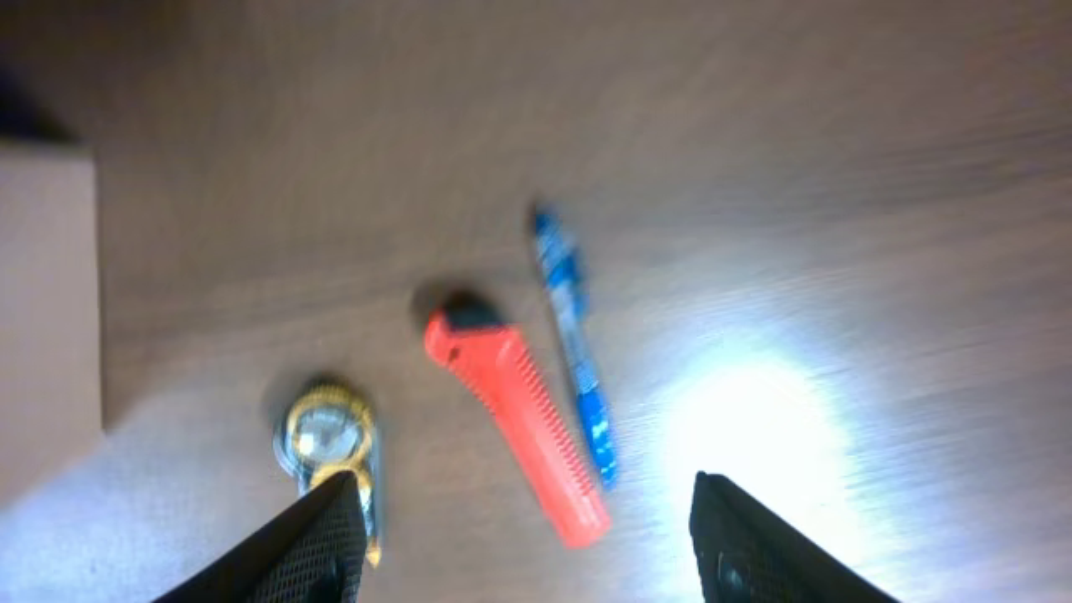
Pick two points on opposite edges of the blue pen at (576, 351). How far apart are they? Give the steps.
Actual span ≈ 14.2 cm
Edge pixels: (548, 209), (603, 485)
Span in the image = √((603 - 548)² + (485 - 209)²) = 281 px
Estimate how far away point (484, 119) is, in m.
0.234
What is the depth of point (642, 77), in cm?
23.4
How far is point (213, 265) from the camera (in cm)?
24.3
